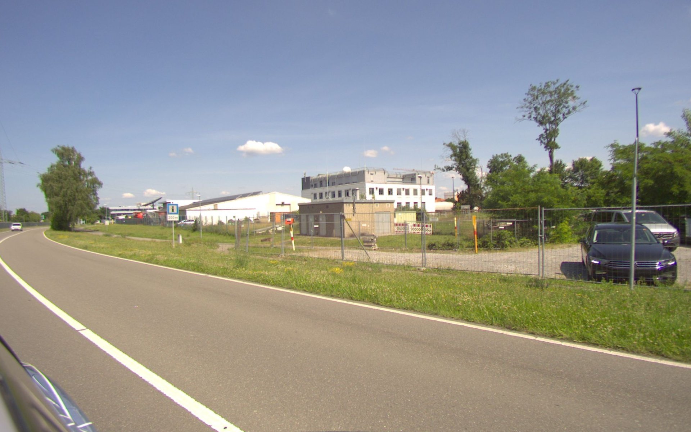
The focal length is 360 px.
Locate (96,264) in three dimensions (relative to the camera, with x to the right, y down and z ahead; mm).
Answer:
(-9050, 1794, 13365)

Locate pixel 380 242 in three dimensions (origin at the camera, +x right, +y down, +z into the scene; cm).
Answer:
(314, 209, 2777)

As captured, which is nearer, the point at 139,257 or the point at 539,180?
the point at 139,257

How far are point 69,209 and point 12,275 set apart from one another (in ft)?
213

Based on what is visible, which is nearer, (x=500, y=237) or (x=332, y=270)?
(x=332, y=270)

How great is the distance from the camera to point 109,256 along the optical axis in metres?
16.5

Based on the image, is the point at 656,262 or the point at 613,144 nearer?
the point at 656,262

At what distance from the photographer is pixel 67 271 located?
37.6 feet

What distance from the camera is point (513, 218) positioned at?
24.5 metres

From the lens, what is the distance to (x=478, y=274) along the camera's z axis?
10511mm

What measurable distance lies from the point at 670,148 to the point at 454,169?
55552mm

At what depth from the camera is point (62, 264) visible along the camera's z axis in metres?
13.8

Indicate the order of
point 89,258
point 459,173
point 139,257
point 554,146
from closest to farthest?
point 139,257, point 89,258, point 554,146, point 459,173

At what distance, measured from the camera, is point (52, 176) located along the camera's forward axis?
214ft

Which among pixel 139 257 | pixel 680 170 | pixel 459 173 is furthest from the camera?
pixel 459 173

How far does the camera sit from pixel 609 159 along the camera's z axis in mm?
22601

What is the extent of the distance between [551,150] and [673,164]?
48711 mm

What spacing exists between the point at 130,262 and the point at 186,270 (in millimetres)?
4171

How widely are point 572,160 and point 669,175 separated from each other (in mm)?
48528

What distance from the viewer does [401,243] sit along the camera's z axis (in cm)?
2687

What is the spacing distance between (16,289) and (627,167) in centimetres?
2875

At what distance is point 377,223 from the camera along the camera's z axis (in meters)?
34.4

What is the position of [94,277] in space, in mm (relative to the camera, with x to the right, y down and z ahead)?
(-6883, 1697, 10058)
